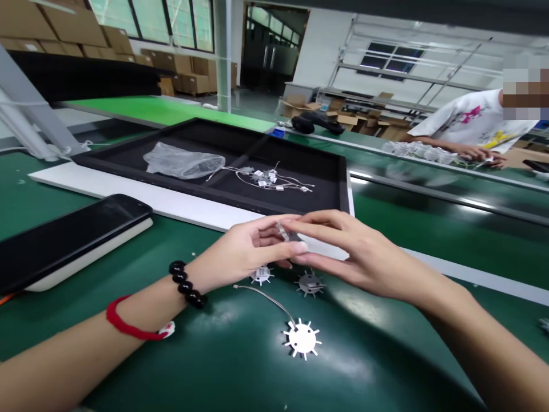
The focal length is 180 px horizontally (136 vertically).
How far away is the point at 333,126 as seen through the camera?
860 millimetres

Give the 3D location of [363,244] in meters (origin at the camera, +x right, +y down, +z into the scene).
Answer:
(0.076, 0.044, 0.154)

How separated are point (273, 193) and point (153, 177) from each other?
0.24 metres

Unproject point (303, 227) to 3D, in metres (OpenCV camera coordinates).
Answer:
(0.028, 0.028, 0.173)

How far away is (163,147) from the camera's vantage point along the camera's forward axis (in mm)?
400

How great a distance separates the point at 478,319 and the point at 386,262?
90 mm

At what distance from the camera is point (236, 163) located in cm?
43.9

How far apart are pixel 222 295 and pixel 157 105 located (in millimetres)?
1046

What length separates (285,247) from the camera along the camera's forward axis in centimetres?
17.1

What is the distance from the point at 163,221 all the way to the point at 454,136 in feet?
4.82

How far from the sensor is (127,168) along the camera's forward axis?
1.113 ft

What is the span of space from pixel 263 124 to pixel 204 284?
2.742 feet

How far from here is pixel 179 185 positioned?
1.088 feet

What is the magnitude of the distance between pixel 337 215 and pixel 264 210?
15.6 centimetres

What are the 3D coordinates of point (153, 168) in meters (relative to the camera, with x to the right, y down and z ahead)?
(-0.244, -0.100, 0.349)

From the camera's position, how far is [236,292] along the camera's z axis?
0.786 ft

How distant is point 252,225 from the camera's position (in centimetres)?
19.3

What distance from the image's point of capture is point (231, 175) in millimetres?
393
